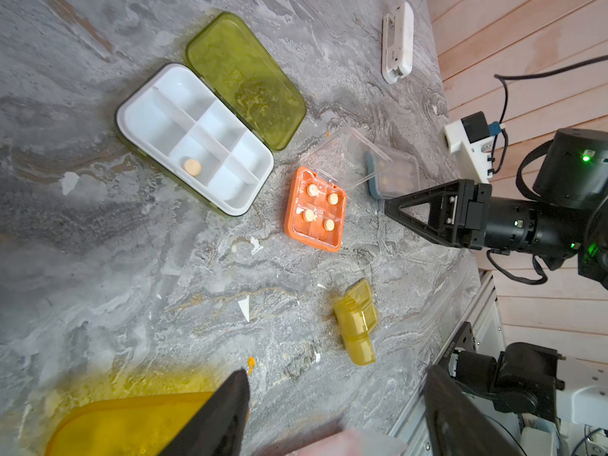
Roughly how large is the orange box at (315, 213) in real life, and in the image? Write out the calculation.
Physical span ≈ 6.5 cm
Endpoints: (311, 245), (321, 179)
Apparent span = √((321 - 311)² + (245 - 179)²) = 67 px
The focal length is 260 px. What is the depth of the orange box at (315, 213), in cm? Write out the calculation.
Distance from the camera = focal length × physical span / apparent span = 260 × 6.5 / 67 = 25.2 cm
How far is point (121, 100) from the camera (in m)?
0.166
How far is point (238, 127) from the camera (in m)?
0.204
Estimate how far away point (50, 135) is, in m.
0.142
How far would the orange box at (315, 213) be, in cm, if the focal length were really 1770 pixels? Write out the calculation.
Distance from the camera = focal length × physical span / apparent span = 1770 × 6.5 / 67 = 171.7 cm
